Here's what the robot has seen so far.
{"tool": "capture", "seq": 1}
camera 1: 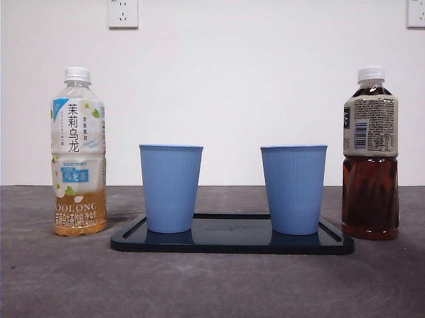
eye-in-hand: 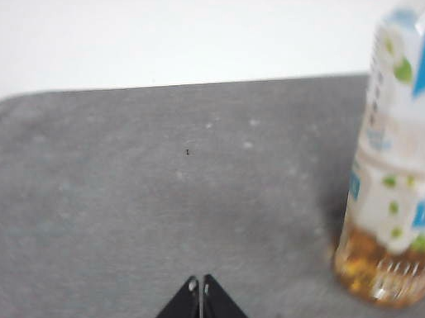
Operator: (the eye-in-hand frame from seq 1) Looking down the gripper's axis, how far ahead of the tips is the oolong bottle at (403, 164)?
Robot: Approximately 87 millimetres
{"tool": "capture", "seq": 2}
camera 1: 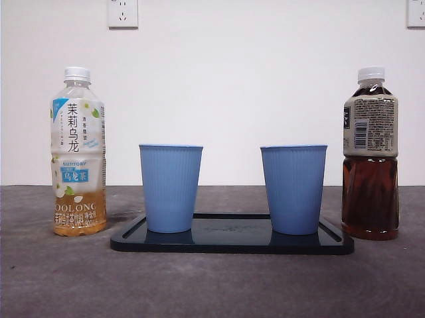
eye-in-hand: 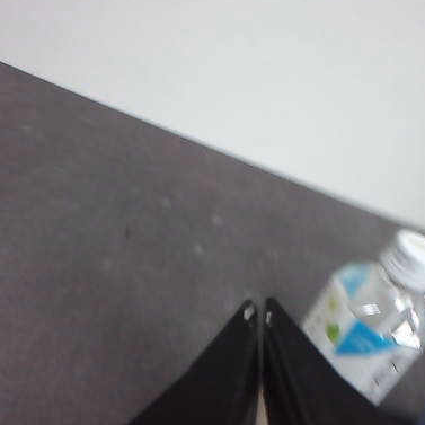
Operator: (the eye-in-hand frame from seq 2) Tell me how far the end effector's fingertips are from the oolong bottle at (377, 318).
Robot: Approximately 162 millimetres
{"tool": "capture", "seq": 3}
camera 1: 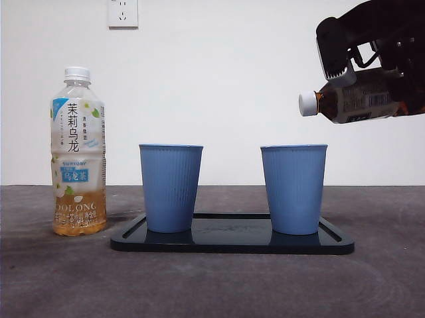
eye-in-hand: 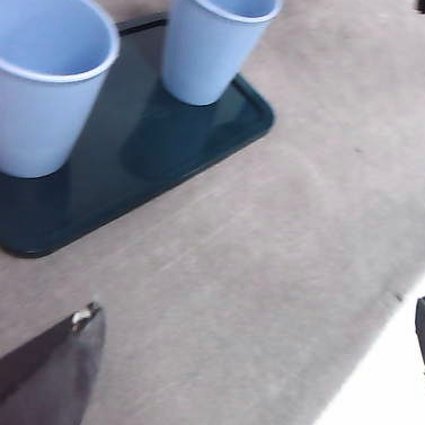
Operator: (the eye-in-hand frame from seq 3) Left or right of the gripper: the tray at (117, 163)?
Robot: Left
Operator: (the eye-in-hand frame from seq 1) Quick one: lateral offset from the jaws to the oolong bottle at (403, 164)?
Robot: Right: 105 millimetres
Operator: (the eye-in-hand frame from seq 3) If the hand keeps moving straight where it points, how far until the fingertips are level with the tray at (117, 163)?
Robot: Approximately 264 millimetres
